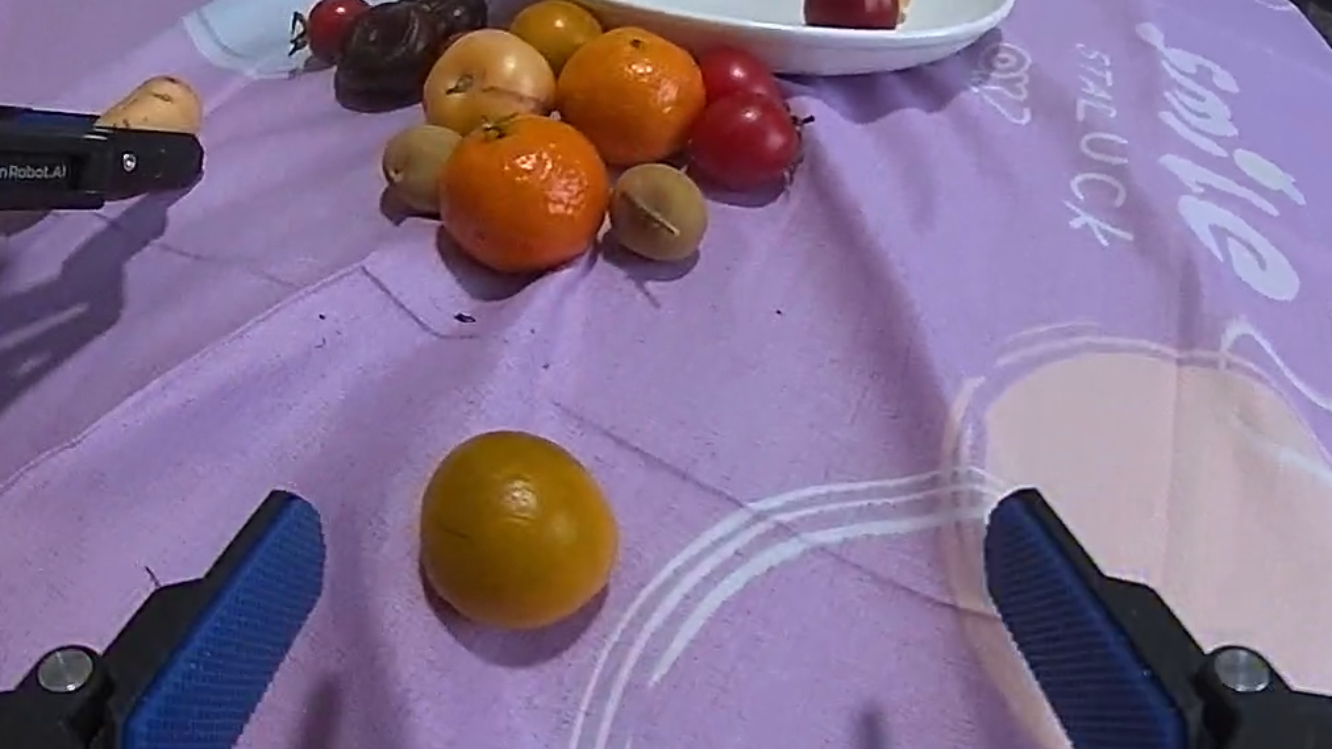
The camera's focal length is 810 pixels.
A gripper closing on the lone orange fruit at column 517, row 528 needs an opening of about 1.5 in.
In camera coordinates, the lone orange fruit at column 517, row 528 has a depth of 5.4 in.
